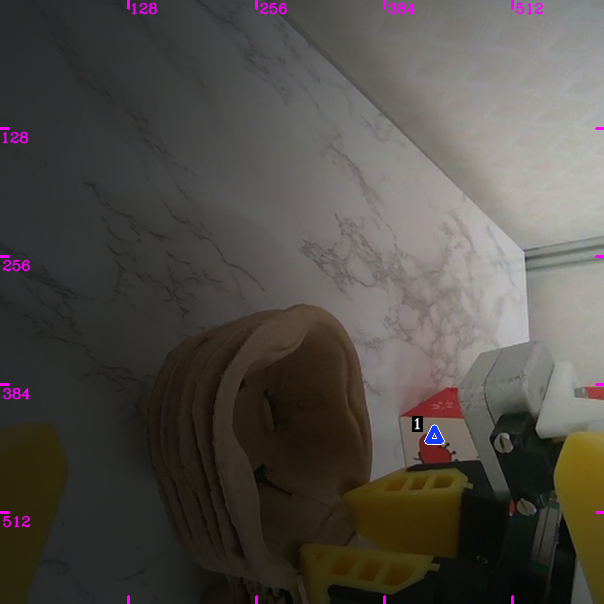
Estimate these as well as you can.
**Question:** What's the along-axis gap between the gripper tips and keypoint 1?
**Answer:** 23.2 cm

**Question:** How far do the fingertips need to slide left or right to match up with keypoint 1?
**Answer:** right 10.1 cm

